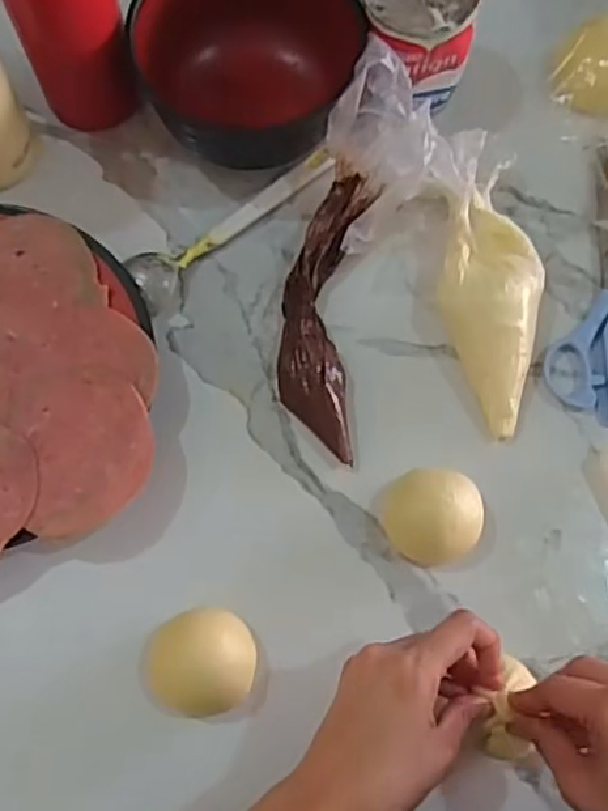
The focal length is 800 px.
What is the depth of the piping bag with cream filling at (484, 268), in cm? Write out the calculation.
Opposite edges: (464, 133), (507, 439)
Physical size ≈ 18.7 cm
Apparent size = √((507 − 464)² + (439 − 133)²) = 309 px
Depth = focal length × physical size ÷ apparent size = 800 × 18.7 ÷ 309 = 48.4 cm
